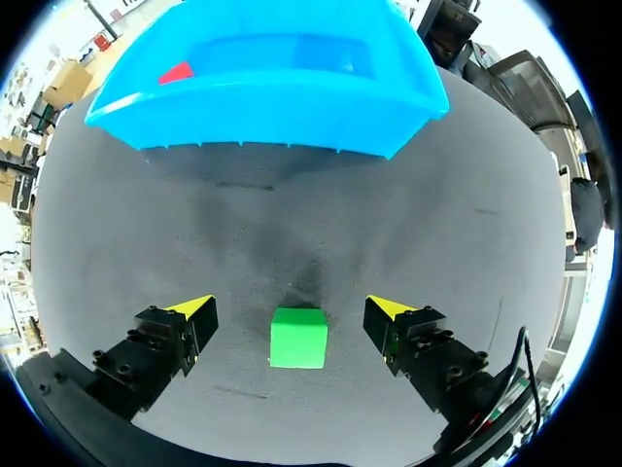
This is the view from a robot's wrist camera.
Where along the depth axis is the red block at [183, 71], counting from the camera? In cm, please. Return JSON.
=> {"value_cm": 11.0}
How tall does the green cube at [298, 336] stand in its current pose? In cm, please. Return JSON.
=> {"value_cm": 2.8}
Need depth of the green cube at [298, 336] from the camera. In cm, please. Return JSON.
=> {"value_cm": 9.4}
